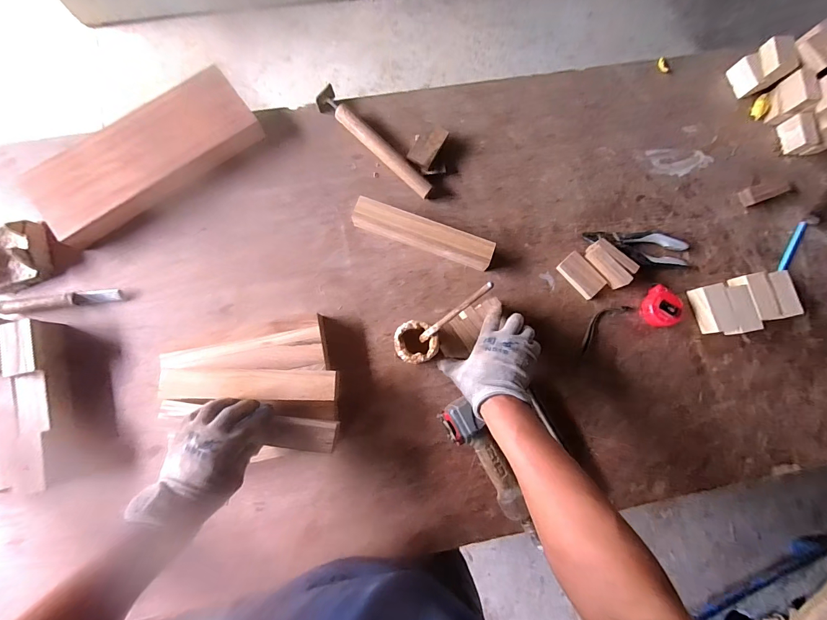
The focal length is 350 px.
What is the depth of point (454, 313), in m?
0.46
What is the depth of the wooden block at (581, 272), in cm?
64.3
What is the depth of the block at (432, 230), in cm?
63.3
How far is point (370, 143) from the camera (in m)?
0.63
